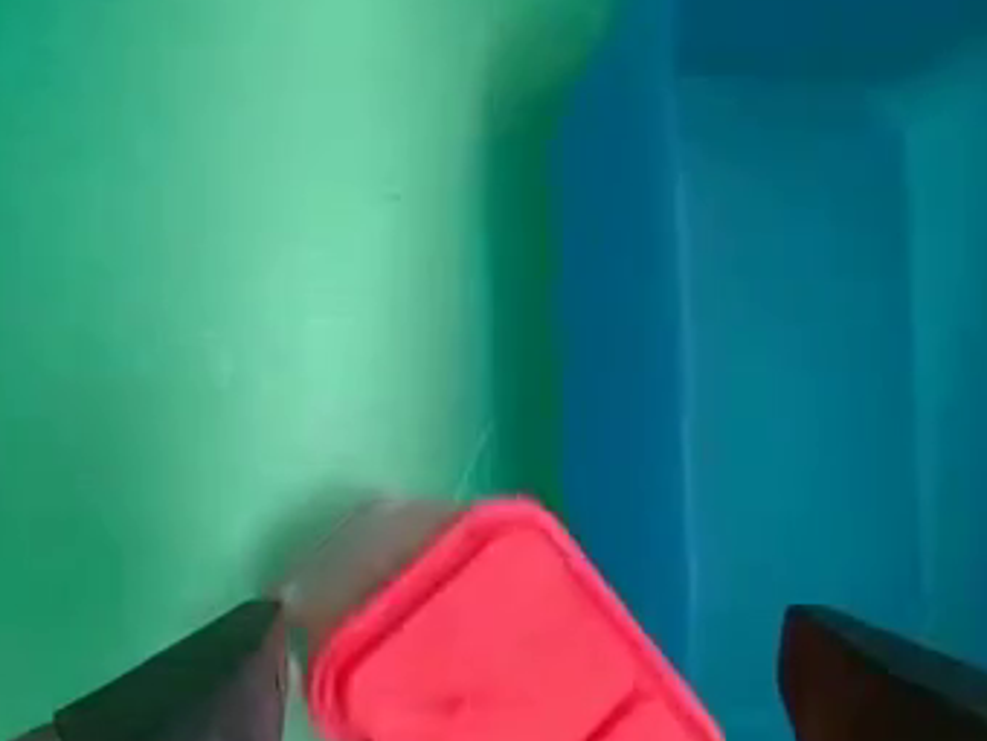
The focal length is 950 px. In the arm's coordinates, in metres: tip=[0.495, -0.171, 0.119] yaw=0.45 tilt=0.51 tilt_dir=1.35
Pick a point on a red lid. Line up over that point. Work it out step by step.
Red lid: at (515, 722)
Spot straight below the gripper: (472, 618)
Gap right in the picture ≈ 0.007 m
Gap up in the picture ≈ -0.016 m
Picture right, in the arm's axes = (cos(yaw), sin(yaw)) = (cos(0.45), sin(0.45)) = (0.900, 0.435)
Picture up, in the arm's axes = (-sin(yaw), cos(yaw)) = (-0.435, 0.900)
Move = gap right × picture right + gap up × picture up = 0.007 × (0.900, 0.435) + (-0.016) × (-0.435, 0.900) = (0.013, -0.011) m
New position = tip + move = (0.495, -0.171) + (0.013, -0.011) = (0.508, -0.182) m
Distance to move = √(0.013² + (-0.011)²) = 0.017 m
Lined up before the move (within 0.02 m)? 0.017 < 0.02, so yes
